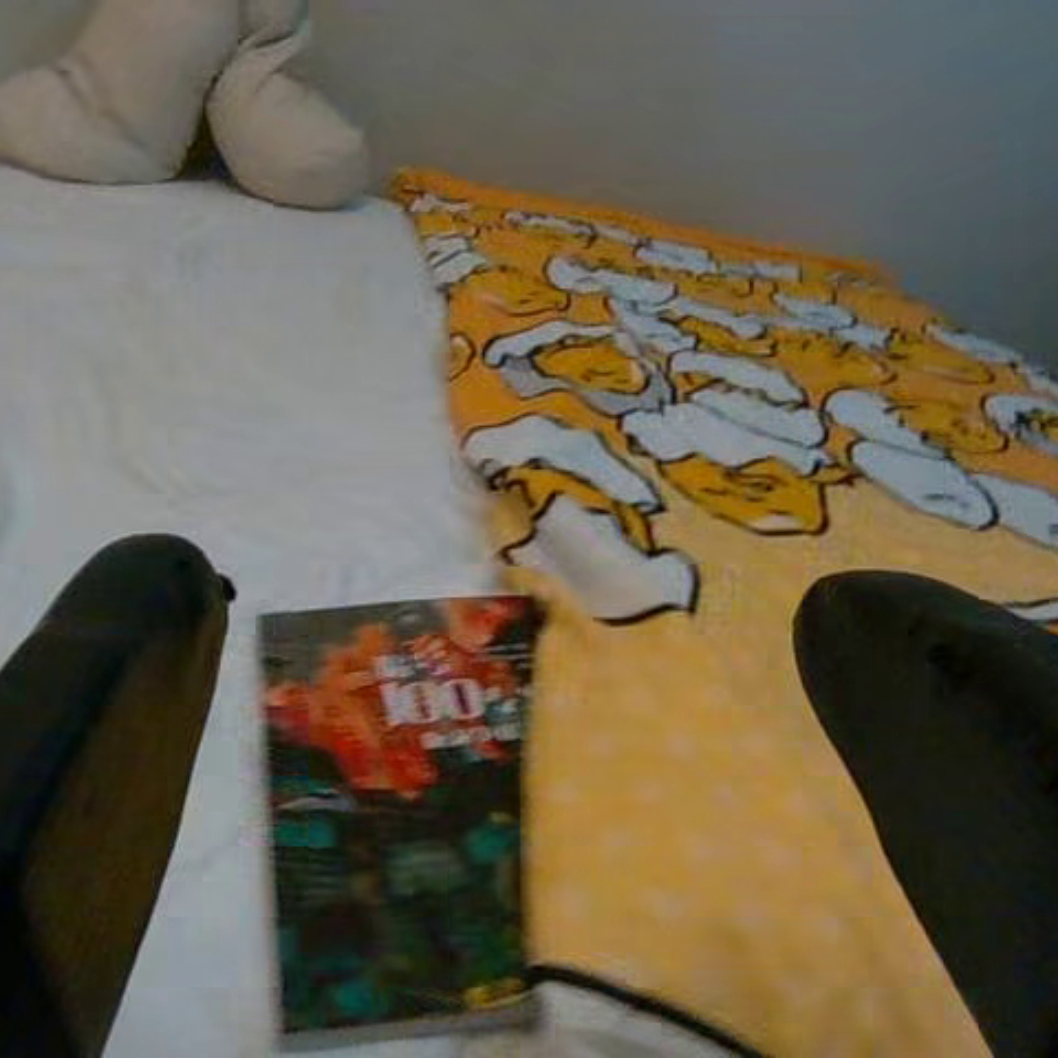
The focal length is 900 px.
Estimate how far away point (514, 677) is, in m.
0.405
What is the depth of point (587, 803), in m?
0.335
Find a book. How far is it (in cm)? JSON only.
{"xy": [393, 699], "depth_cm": 38.8}
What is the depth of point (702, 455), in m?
0.651
